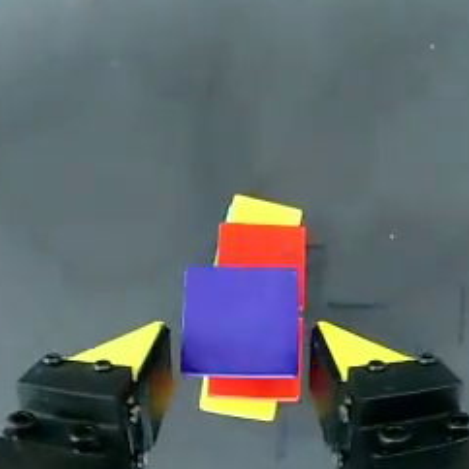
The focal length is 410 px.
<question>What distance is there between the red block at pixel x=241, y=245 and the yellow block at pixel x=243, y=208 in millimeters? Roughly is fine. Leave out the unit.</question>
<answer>37</answer>
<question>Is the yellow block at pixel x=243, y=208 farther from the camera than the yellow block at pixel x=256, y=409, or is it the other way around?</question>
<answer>yellow block at pixel x=243, y=208</answer>
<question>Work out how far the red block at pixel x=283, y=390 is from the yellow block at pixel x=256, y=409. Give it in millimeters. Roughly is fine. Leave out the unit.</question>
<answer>23</answer>
